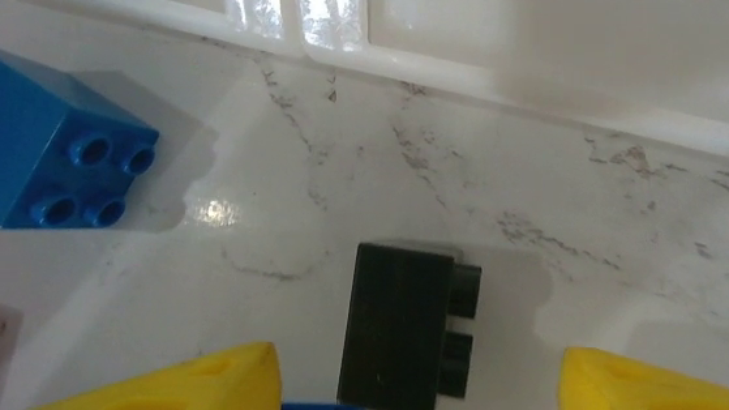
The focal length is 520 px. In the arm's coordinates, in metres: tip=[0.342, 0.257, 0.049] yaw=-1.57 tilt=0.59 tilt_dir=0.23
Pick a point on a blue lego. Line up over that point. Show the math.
Blue lego: at (73, 149)
Going straight down, the gripper lands at: (423, 368)
Offset right in the picture ≈ -0.081 m
Offset up in the picture ≈ 0.044 m
Picture right, in the arm's axes = (cos(yaw), sin(yaw)) = (cos(-1.57), sin(-1.57)) = (0.001, -1.000)
Picture up, in the arm's axes = (-sin(yaw), cos(yaw)) = (1.000, 0.001)
Move = offset right * picture right + offset up * picture up = -0.081 * (0.001, -1.000) + 0.044 * (1.000, 0.001) = (0.044, 0.081) m
New position = tip + move = (0.342, 0.257) + (0.044, 0.081) = (0.386, 0.338) m
Distance to move = sqrt(0.044^2 + 0.081^2) = 0.092 m
Lined up already (within 0.02 m)? 0.092 >= 0.02, so no
